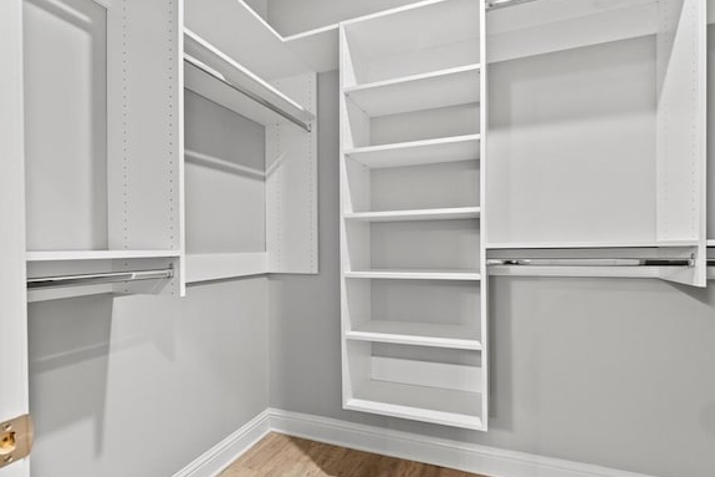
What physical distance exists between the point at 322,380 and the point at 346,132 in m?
1.37

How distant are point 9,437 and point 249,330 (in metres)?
1.70

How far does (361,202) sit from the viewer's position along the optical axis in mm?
2072

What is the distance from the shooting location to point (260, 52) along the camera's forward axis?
2143 mm

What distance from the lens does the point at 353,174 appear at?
1.99 metres

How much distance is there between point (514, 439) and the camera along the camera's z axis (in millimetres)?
1888

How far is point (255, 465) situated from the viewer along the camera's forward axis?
6.73ft

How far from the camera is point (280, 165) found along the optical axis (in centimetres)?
242

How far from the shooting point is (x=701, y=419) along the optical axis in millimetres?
1600

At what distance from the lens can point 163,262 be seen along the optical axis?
1.37 meters

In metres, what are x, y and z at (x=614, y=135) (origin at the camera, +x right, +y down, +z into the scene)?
(1.13, -0.45, 1.75)

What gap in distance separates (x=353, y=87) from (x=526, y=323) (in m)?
1.35

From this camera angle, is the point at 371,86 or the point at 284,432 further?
the point at 284,432

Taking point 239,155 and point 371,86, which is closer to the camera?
point 371,86

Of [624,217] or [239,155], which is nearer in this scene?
[624,217]

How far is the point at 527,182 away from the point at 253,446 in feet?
6.63

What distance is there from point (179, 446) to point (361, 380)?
0.87m

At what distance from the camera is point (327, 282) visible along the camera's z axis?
90.6 inches

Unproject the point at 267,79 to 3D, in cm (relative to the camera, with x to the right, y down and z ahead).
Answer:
(-53, -95, 244)

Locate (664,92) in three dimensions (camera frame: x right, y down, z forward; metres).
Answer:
(1.26, -0.60, 1.63)

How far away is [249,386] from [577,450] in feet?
5.57
